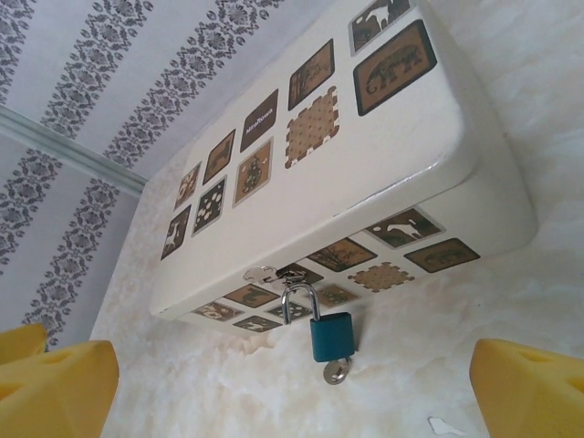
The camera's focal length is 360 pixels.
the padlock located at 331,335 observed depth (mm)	205
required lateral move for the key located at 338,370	right
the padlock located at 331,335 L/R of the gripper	right
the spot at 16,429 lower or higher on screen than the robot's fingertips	lower
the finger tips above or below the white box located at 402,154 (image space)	below
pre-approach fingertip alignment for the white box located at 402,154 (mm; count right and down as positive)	41, -37
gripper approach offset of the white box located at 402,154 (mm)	64
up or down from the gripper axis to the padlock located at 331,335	down
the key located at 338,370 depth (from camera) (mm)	217
